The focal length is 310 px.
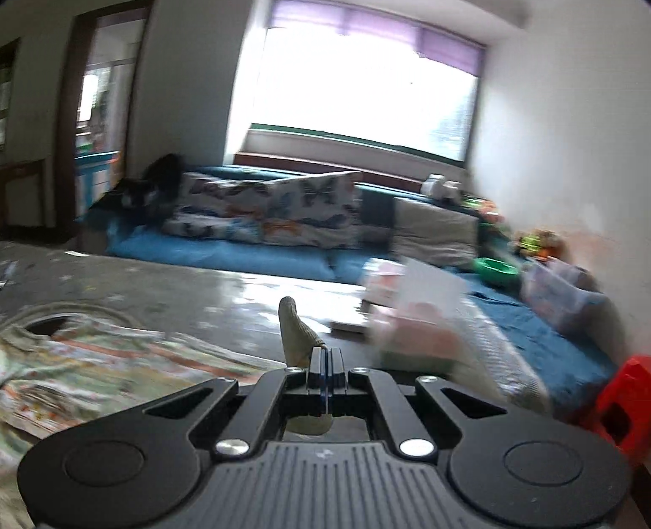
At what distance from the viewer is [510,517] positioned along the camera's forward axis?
0.099ft

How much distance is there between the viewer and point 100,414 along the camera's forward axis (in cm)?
22.7

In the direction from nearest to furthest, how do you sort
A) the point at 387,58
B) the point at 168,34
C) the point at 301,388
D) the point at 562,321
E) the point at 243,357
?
1. the point at 301,388
2. the point at 243,357
3. the point at 562,321
4. the point at 168,34
5. the point at 387,58

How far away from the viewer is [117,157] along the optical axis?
3086mm

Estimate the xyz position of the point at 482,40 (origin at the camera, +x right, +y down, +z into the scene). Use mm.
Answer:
(1521, -2203, 2184)

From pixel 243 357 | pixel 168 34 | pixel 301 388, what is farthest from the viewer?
pixel 168 34

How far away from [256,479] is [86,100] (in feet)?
14.177

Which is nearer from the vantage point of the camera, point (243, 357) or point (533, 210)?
point (243, 357)

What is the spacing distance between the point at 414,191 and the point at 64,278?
2308 millimetres

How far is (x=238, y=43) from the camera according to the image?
1654 millimetres

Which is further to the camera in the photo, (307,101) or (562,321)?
(307,101)

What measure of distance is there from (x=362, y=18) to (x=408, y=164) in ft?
4.874

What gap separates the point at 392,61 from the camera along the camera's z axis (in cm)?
241.2

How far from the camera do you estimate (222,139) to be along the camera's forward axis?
1930 mm

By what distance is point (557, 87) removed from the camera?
4.830 ft

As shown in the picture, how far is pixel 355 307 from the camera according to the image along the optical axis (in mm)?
538

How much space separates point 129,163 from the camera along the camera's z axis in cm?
189.4

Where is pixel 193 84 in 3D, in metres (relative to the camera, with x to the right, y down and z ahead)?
(-0.889, -1.231, 1.744)

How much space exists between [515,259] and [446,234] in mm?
485

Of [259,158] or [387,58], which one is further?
[387,58]

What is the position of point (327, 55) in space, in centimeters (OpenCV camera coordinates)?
(1.9, -188.3, 237.5)

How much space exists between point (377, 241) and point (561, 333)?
1262 millimetres

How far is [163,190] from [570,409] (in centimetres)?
231.8
